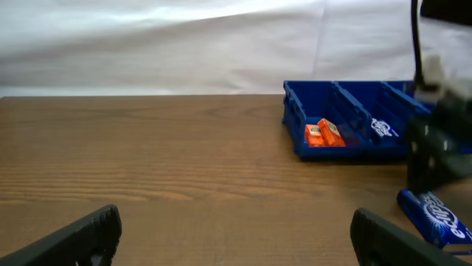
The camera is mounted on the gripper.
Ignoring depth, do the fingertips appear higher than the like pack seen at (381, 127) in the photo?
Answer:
no
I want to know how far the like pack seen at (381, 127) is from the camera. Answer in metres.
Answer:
0.413 m
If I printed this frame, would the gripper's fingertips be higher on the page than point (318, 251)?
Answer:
yes
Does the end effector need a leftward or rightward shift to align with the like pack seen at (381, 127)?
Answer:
right
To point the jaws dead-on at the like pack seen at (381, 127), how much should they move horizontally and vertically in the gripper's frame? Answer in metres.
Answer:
0.242 m to the right / 0.101 m down
